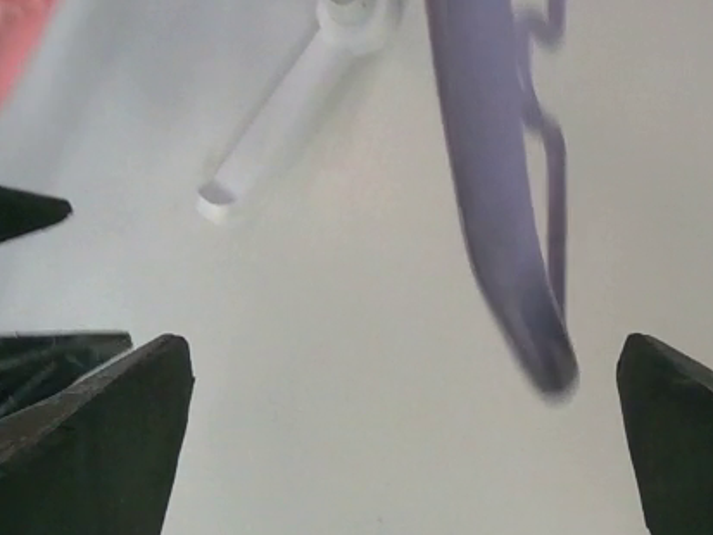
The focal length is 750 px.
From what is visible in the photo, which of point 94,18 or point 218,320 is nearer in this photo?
point 218,320

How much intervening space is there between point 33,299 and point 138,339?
4.28 inches

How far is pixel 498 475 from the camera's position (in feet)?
1.50

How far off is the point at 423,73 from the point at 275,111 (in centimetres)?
11.3

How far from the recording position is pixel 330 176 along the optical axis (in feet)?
1.79

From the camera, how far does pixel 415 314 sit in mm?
499

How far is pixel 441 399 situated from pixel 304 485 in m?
0.11

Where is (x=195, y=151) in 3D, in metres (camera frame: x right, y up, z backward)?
(-0.125, 0.091, -0.594)

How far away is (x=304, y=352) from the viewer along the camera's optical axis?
20.55 inches

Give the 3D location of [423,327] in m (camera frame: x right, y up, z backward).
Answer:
(0.046, -0.040, -0.495)

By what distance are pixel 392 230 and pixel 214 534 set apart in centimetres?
24.1

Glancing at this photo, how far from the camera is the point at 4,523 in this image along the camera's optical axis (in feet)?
0.27

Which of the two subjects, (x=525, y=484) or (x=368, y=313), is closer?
(x=525, y=484)

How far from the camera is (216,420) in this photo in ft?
1.75

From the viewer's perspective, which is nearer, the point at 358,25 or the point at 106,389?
the point at 106,389

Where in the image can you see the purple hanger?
[487, 142]

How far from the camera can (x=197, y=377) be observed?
21.59 inches

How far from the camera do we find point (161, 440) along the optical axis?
0.13 meters
